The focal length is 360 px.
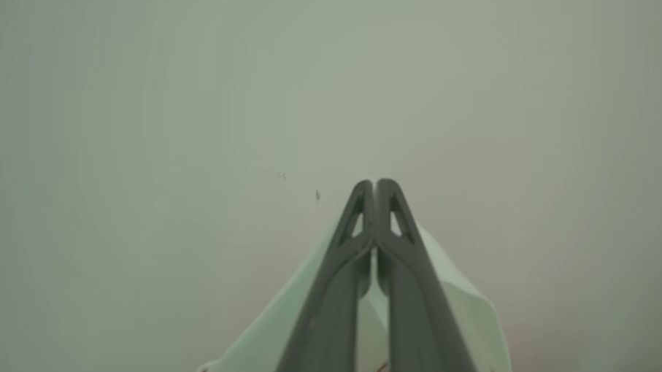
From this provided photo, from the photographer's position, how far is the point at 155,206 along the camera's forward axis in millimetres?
282

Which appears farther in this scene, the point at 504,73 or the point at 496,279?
the point at 496,279

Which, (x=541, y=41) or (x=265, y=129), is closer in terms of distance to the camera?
(x=265, y=129)

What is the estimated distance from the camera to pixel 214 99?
10.77 inches

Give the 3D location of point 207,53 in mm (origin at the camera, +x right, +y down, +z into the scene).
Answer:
(-89, -97, 265)

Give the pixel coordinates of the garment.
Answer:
(462, 320)

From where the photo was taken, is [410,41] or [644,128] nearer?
[410,41]

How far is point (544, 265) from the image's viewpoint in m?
0.388

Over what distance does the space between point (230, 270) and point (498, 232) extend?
0.269 metres

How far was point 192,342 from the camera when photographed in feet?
1.030

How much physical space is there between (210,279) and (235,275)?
2.0 cm

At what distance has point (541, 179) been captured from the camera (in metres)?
0.359

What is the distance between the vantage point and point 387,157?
31.4cm

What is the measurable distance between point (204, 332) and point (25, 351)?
13.0cm

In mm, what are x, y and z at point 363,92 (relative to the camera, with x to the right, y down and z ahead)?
(28, -79, 295)

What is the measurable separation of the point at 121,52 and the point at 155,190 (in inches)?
3.89

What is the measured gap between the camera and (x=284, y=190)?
301 millimetres

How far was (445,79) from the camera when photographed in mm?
309
